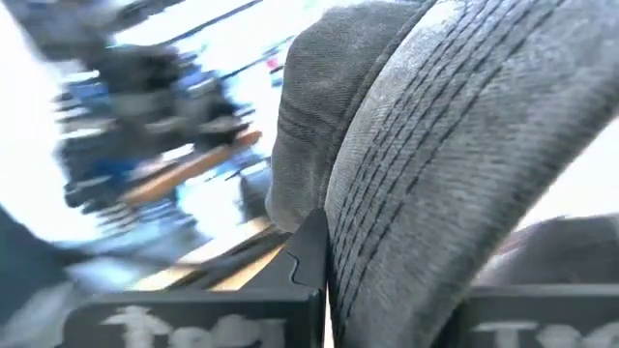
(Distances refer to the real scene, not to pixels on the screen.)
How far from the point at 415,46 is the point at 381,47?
1.11 inches

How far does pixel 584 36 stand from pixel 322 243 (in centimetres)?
6.3

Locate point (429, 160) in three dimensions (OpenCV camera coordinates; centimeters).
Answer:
(2.4, -0.3, 6.3)

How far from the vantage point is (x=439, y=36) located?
0.076m

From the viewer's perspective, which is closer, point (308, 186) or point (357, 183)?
point (357, 183)

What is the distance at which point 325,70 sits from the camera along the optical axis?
0.120 metres

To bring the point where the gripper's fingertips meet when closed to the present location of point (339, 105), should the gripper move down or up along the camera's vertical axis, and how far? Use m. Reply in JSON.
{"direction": "up", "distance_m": 0.044}

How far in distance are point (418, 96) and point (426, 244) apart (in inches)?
1.40

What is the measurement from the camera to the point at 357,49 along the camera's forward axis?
0.115 meters

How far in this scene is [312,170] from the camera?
131 millimetres

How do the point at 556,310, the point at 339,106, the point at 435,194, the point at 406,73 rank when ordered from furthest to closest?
the point at 339,106 > the point at 406,73 > the point at 435,194 > the point at 556,310

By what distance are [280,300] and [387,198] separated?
0.042 meters

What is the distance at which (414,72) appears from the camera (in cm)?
7.9

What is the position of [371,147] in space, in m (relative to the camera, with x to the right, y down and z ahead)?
(0.017, -0.007, 0.083)

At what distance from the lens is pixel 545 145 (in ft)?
0.152

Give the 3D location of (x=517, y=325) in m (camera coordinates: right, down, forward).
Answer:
(0.024, 0.018, 0.036)

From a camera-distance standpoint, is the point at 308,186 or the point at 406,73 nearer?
the point at 406,73

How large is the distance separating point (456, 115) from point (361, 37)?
2.62 inches

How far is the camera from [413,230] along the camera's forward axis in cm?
6.0

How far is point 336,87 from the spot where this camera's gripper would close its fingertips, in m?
0.052

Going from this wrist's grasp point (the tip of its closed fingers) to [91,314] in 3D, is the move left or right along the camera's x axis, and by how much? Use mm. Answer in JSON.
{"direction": "left", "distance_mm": 35}

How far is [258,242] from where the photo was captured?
0.720 meters

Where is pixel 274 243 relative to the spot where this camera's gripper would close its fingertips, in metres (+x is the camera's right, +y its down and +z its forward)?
(-0.087, 0.136, 0.600)

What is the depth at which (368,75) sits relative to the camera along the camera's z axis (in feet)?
0.365

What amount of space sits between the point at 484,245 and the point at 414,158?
24mm

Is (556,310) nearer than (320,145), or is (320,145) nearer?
(556,310)

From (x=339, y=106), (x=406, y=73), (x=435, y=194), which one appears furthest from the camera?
(x=339, y=106)
